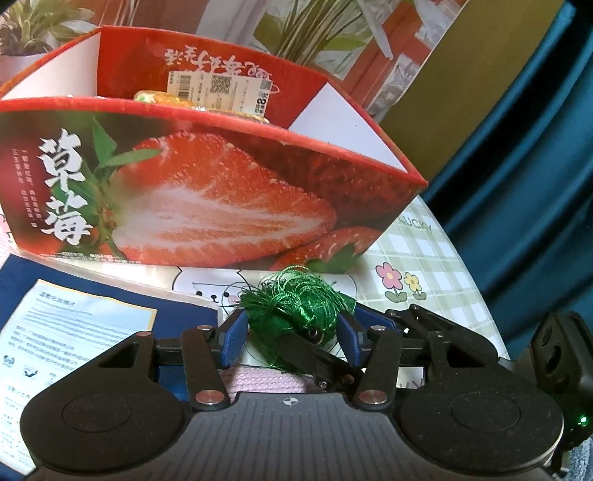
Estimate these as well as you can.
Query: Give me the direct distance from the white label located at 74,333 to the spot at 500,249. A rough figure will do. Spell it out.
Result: sixty centimetres
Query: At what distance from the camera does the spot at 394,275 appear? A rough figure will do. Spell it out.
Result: thirty-two centimetres
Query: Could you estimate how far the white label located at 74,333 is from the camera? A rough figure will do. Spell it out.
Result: eleven centimetres
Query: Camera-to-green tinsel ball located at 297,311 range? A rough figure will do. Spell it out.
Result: sixteen centimetres
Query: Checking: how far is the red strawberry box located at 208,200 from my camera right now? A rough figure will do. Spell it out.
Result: sixteen centimetres
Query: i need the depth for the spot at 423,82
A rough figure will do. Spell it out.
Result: forty-six centimetres
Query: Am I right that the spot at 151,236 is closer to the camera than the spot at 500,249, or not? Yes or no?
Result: yes
